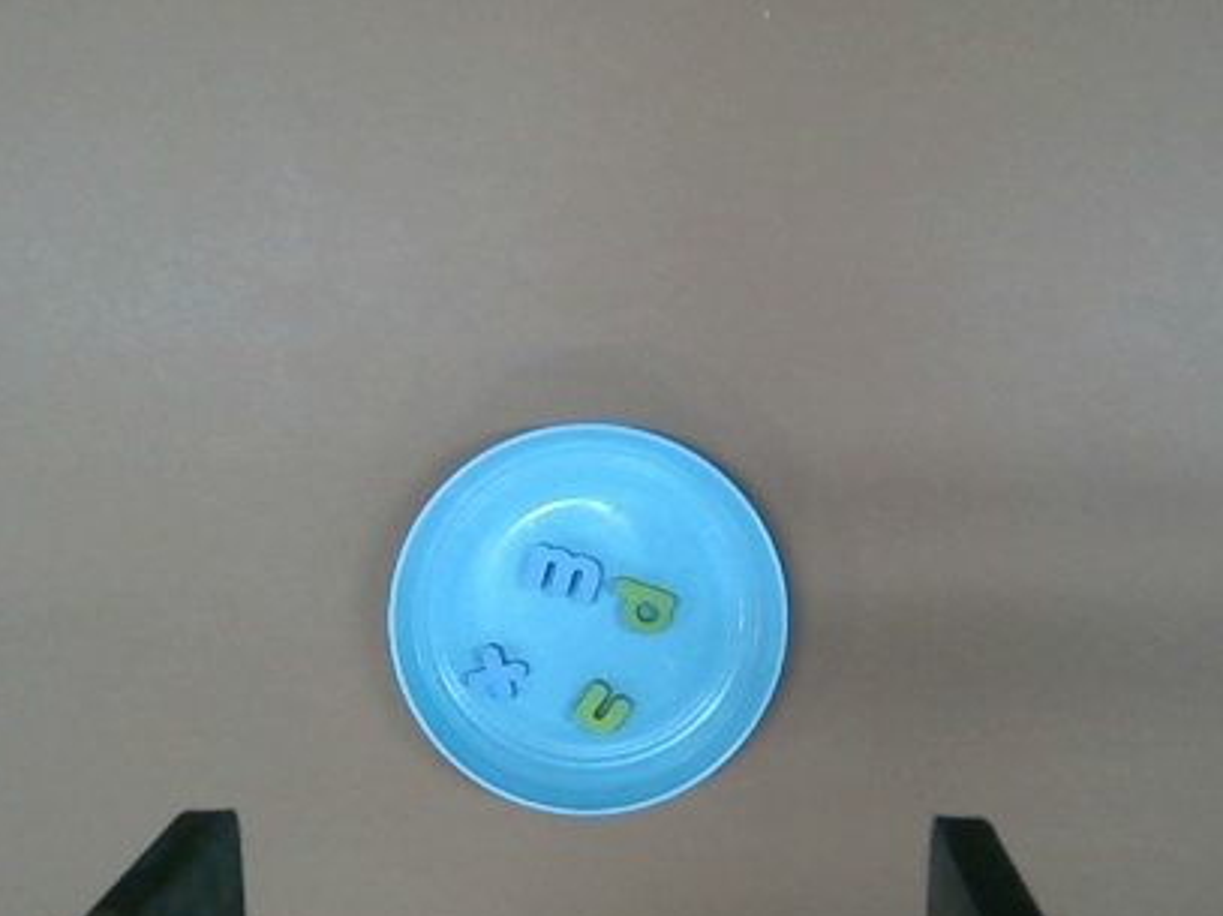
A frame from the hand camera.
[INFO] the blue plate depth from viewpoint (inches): 23.8
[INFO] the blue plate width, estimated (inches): 7.8
